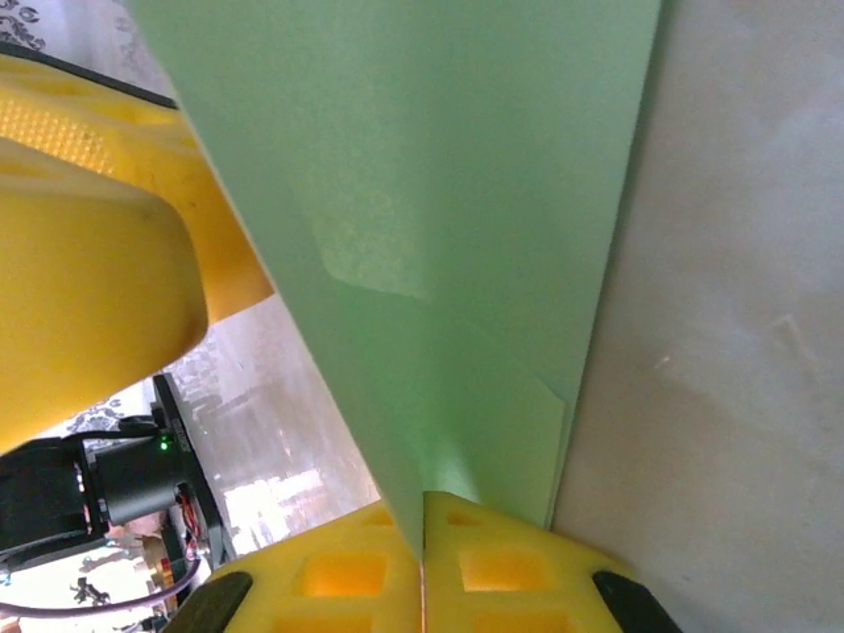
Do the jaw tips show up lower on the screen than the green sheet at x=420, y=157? Yes.
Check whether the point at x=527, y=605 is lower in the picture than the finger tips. Yes.
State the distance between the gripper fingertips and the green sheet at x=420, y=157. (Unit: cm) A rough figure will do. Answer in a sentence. The straight-line distance between the gripper tips and the green sheet at x=420, y=157 is 6 centimetres.
